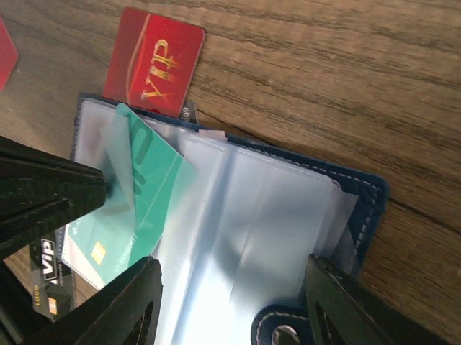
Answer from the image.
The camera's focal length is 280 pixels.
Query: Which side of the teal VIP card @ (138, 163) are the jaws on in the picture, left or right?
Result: right
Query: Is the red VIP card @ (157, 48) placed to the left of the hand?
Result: yes
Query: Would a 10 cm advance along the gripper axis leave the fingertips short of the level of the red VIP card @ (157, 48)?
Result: no
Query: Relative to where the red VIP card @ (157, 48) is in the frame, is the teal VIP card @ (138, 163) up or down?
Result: down
